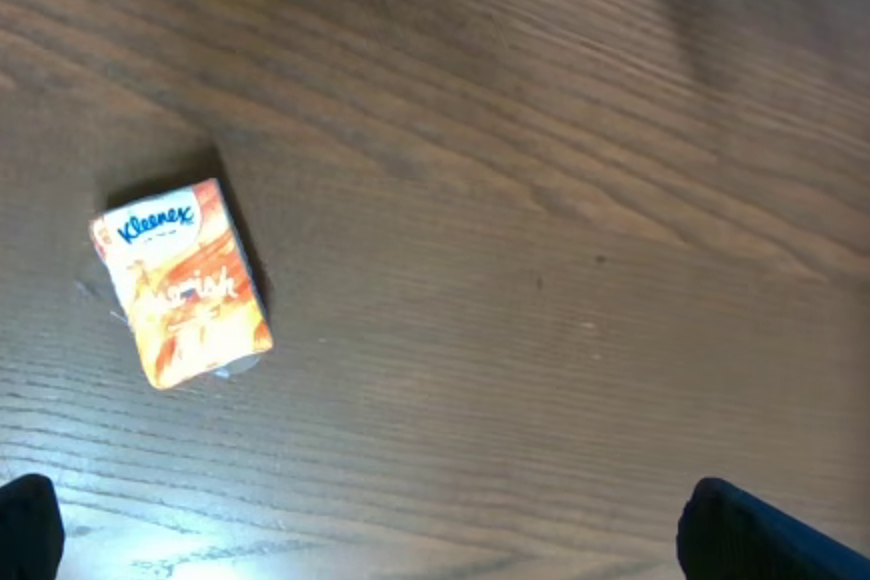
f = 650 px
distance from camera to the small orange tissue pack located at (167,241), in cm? 25.6
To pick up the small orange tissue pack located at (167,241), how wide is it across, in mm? 51
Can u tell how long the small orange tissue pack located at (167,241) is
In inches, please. 2.8
